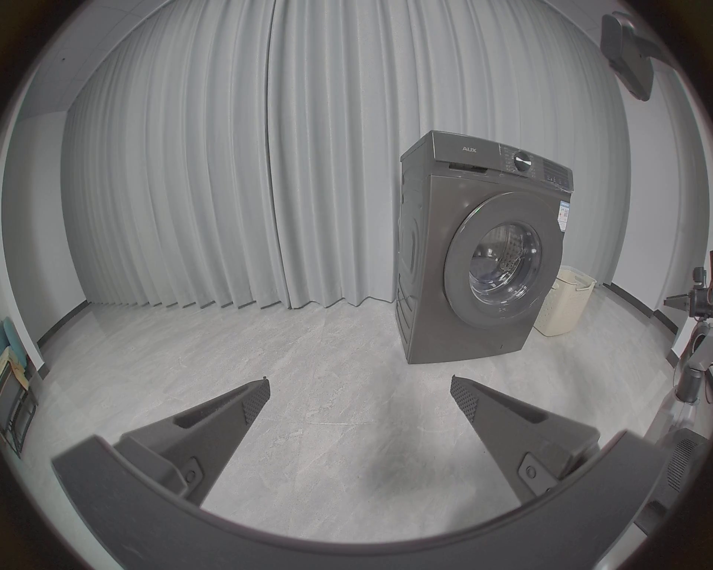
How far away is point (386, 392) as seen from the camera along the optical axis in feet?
2.173

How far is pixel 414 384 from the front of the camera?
0.685 meters

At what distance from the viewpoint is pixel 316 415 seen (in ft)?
1.908

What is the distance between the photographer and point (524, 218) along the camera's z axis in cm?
48.2

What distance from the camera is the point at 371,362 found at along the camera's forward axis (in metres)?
0.808

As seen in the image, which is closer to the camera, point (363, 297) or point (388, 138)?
point (388, 138)

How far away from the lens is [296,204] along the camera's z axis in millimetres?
975

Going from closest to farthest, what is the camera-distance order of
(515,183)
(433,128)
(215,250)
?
(515,183) < (433,128) < (215,250)

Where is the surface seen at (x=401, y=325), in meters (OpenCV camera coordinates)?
(0.223, 0.204, 0.919)

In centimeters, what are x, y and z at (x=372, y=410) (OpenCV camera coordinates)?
(5.7, 44.4, 59.5)

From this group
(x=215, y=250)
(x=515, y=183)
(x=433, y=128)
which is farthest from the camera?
(x=215, y=250)

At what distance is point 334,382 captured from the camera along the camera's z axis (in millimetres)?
714

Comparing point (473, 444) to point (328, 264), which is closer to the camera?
point (473, 444)

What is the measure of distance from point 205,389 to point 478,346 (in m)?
1.187

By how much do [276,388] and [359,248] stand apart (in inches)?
32.04

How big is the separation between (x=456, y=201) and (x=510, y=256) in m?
0.404

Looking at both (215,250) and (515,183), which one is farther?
(215,250)

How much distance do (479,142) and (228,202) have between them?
119.9 cm

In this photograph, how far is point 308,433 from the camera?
0.520 metres

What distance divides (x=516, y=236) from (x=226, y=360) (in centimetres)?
137.7

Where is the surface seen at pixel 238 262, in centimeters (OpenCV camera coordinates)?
(-75.2, -14.1, 110.5)

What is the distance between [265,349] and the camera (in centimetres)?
88.1

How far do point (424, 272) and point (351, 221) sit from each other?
550 millimetres
